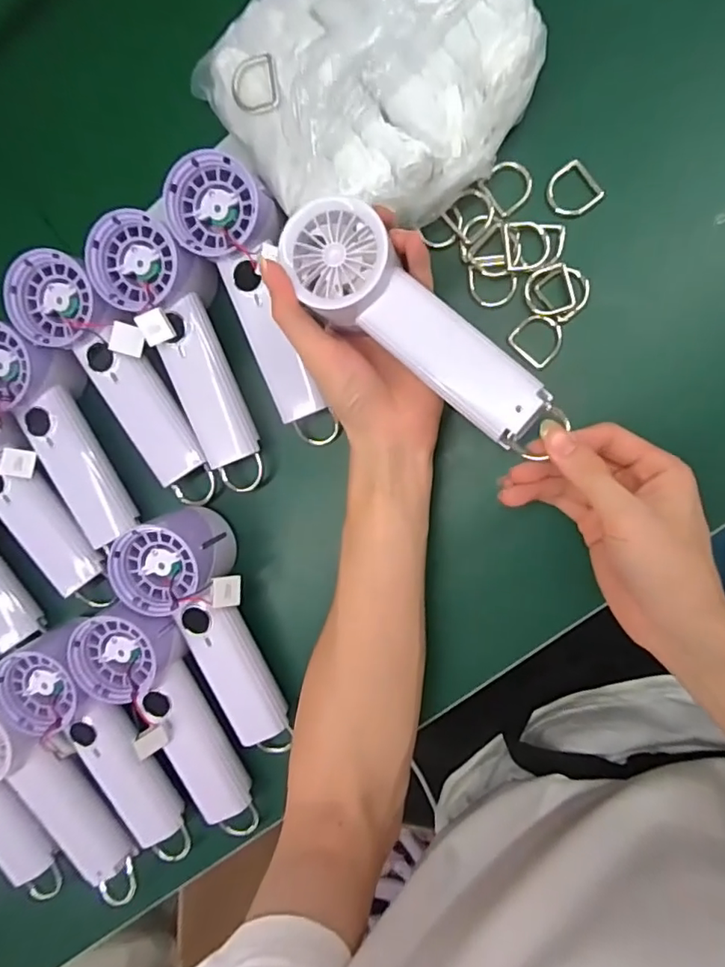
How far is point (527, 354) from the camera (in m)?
0.372
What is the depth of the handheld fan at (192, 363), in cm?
38.4
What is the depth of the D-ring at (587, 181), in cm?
37.4
